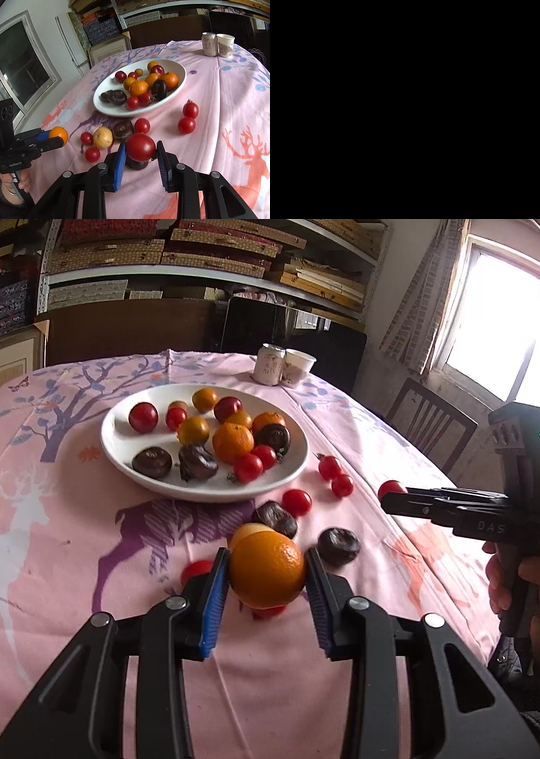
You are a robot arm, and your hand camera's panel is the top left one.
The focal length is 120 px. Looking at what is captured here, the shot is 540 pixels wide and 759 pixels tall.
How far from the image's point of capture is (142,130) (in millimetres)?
206

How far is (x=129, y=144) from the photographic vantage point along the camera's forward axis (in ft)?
0.365

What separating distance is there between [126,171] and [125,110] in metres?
0.136

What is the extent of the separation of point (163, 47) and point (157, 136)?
50.8 cm

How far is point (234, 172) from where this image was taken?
0.104 meters

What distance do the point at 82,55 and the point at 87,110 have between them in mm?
1443

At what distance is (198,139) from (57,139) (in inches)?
8.79

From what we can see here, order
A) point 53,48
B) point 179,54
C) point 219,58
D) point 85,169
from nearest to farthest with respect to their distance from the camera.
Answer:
point 85,169 → point 219,58 → point 179,54 → point 53,48

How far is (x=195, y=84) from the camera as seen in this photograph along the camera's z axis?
26.7cm

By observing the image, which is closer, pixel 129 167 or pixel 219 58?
pixel 129 167

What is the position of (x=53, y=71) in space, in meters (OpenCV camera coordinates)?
(-1.012, -0.480, 1.155)

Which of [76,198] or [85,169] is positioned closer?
[76,198]

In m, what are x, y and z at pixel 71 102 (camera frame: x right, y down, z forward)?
(-0.258, -0.030, 0.435)

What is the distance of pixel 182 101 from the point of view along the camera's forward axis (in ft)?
0.788

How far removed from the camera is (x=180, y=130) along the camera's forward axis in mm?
182

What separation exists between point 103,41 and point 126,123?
5.074 ft

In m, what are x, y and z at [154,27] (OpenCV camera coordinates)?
(0.182, -0.855, 1.005)

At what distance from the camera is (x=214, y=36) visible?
0.983 ft

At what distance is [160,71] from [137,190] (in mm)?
277

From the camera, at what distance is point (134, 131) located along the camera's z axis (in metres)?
0.226

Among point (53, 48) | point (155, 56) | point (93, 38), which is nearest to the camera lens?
point (155, 56)

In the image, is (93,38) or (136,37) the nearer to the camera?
(136,37)

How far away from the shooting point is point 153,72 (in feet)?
0.990
